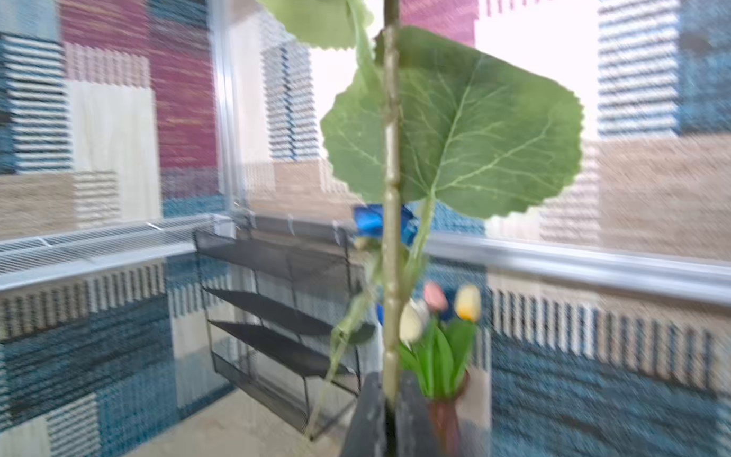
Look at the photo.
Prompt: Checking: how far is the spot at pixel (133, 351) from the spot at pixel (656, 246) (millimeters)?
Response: 925mm

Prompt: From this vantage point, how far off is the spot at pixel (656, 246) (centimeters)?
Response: 37.6cm

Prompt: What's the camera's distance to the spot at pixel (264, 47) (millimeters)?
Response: 747mm

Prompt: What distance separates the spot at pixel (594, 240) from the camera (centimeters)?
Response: 41.6cm

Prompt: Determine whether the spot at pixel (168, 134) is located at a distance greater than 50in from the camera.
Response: no

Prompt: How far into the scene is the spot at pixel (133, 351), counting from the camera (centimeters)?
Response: 79.9cm

